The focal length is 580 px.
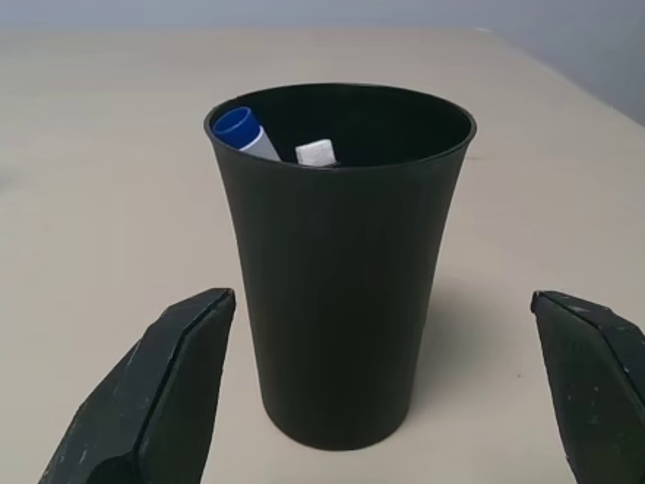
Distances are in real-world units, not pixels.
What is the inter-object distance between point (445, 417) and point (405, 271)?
0.078 metres

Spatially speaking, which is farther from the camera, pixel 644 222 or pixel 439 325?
pixel 644 222

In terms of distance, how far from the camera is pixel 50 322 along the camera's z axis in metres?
0.278

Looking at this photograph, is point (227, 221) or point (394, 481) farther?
point (227, 221)

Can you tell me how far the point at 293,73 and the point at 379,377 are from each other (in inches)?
22.79

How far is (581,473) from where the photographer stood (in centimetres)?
9.9

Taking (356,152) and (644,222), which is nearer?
(356,152)

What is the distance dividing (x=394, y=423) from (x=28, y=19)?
133.7 centimetres

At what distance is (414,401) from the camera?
0.761 feet

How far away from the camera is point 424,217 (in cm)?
17.2

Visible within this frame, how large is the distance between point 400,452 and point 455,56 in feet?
2.335

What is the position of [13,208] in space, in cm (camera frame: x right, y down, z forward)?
(-20.8, -2.3, 38.7)

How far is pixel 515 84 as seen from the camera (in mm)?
682

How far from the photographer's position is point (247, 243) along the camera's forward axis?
17.8 cm

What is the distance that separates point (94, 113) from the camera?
0.570m

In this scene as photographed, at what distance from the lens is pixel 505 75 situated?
0.719m

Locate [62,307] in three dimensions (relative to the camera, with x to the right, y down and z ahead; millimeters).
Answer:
(-131, 33, 288)
